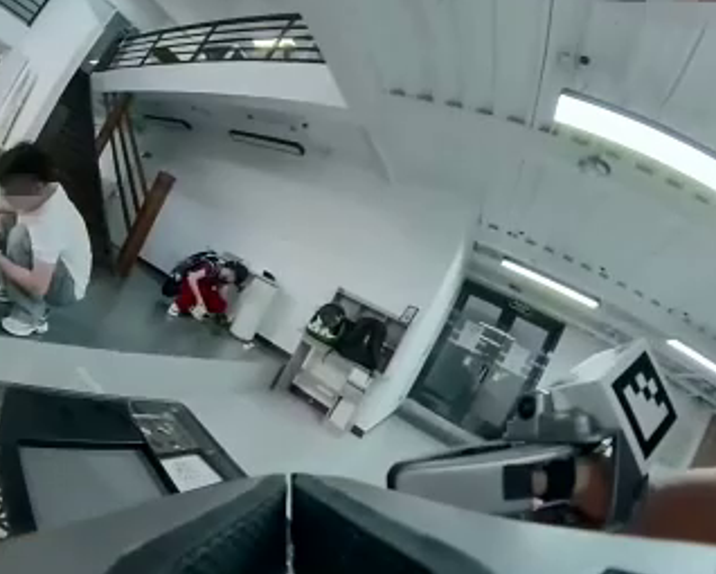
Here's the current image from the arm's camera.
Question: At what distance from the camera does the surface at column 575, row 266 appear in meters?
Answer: Somewhere near 3.93 m.

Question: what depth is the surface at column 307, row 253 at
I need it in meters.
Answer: I'd say 3.91 m.

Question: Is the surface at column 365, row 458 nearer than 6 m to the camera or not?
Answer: yes

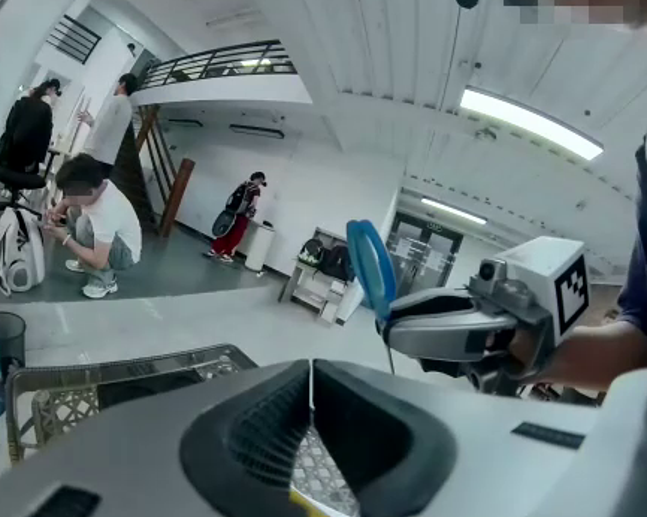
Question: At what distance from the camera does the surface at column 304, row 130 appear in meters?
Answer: Somewhere near 3.58 m.

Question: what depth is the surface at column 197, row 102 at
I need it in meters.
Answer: I'd say 3.00 m.

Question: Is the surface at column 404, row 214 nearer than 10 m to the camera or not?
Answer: yes

